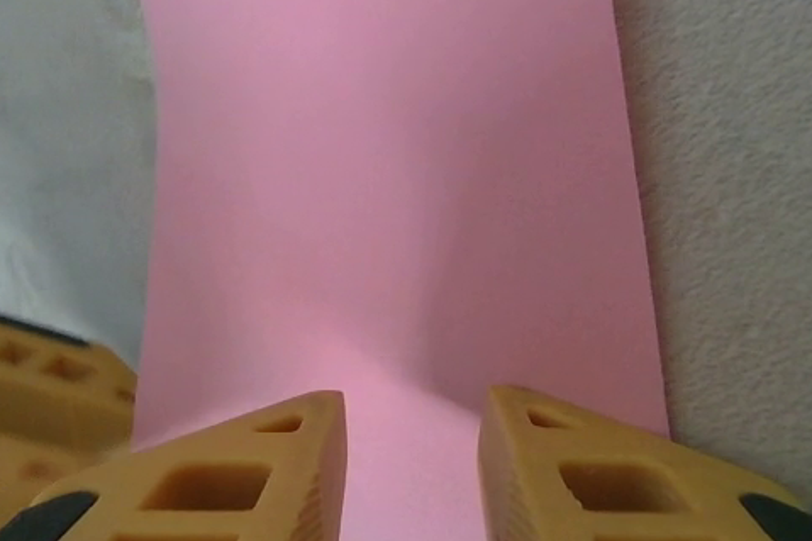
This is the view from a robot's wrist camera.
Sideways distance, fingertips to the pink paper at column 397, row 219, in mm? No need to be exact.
left 3 mm
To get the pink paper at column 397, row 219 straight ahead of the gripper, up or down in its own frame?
up
